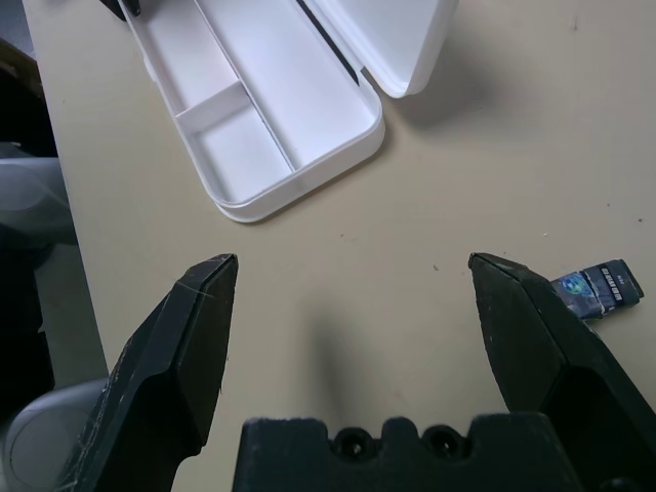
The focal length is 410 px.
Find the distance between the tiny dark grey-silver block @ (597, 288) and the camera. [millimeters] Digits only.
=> 136
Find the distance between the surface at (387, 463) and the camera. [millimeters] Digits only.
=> 57
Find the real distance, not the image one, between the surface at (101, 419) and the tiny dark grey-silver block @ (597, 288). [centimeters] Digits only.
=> 15
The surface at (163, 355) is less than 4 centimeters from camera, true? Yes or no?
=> no
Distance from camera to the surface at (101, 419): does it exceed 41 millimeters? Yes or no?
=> yes
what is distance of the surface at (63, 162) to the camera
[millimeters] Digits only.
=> 215
